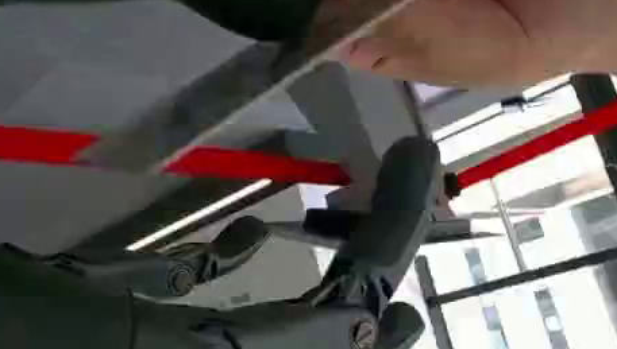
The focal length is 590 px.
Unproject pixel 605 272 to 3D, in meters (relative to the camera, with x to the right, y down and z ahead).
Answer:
(1.643, 0.545, 3.190)

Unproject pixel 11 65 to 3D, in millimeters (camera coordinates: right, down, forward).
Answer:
(-1021, -377, 2013)

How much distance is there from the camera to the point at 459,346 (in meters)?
3.688

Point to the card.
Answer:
(285, 65)

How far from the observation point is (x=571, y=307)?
10.798ft

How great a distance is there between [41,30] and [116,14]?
0.243 meters

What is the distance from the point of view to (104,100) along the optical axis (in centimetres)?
242.5

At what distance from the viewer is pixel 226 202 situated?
11.743 feet

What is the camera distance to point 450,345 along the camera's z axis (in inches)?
145.49

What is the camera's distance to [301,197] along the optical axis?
327.6 cm

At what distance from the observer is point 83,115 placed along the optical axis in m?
2.501

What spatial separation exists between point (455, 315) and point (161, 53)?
2.546 m

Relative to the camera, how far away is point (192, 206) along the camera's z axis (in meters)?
3.707
